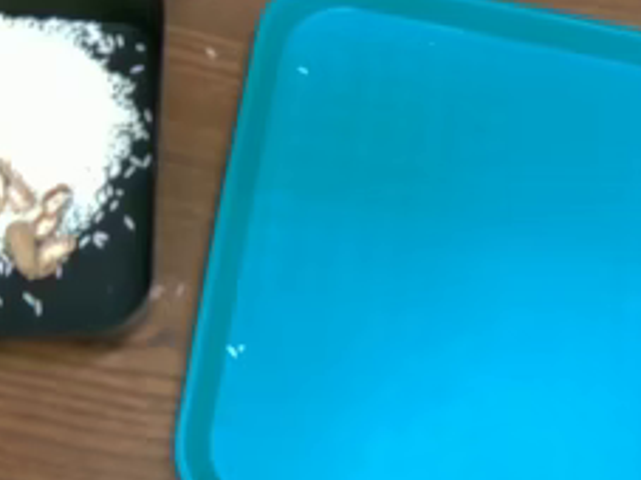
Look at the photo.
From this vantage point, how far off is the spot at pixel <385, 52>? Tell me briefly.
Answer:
Depth: 0.511m.
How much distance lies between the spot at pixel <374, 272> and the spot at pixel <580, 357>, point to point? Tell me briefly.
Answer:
Somewhere around 0.114m.
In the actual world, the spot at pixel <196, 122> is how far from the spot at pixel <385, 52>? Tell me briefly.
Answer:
Around 0.108m, point to point.
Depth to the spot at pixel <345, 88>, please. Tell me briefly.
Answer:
The spot at pixel <345, 88> sits about 0.502m away.
